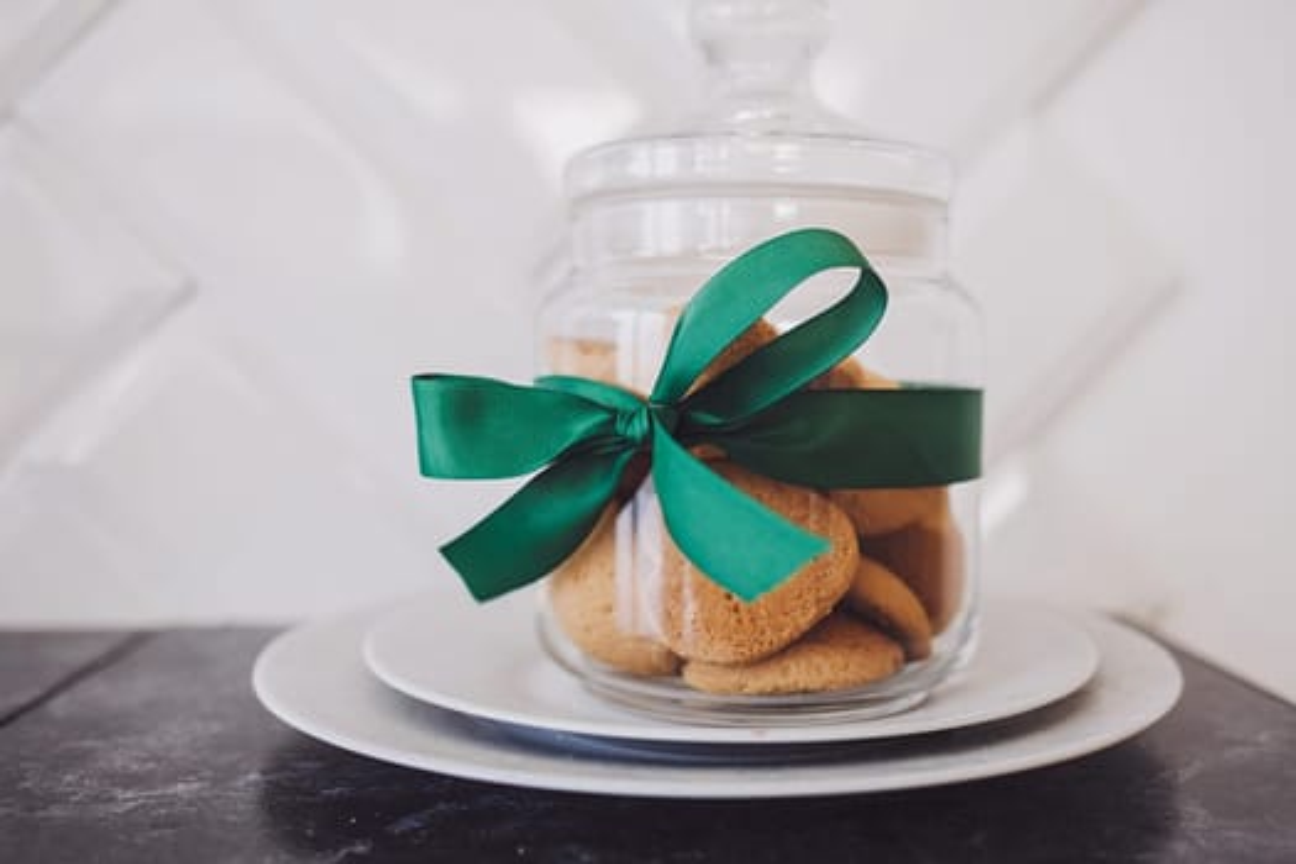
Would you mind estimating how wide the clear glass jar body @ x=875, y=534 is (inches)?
The clear glass jar body @ x=875, y=534 is roughly 3.9 inches across.
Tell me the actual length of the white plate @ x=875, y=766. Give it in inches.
Along its longest axis, the white plate @ x=875, y=766 measures 9.1 inches.
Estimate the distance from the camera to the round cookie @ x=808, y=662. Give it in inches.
The round cookie @ x=808, y=662 lies at roughly 21.1 inches from the camera.
